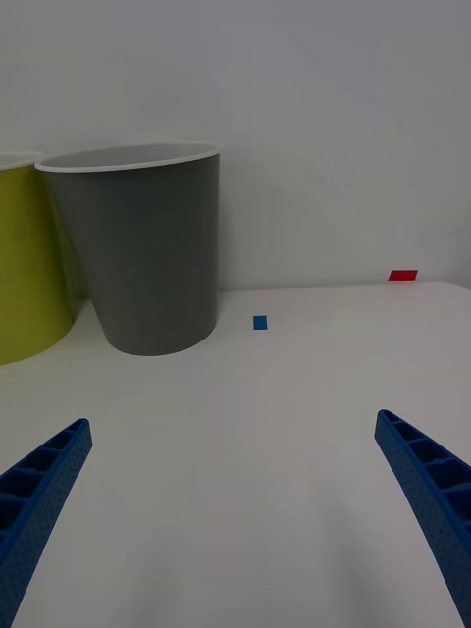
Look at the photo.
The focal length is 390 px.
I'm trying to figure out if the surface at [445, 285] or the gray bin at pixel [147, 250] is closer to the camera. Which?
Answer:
It's the gray bin at pixel [147, 250].
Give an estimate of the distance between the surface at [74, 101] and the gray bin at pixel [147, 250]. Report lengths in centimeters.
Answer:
That's roughly 25.9 centimeters.
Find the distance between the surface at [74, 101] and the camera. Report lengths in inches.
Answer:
I'd say 19.6 inches.
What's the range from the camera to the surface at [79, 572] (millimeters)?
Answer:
Maybe 264 millimeters.
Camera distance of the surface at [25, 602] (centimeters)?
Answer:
Its depth is about 25.0 centimeters.
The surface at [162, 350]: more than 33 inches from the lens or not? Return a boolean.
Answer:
false
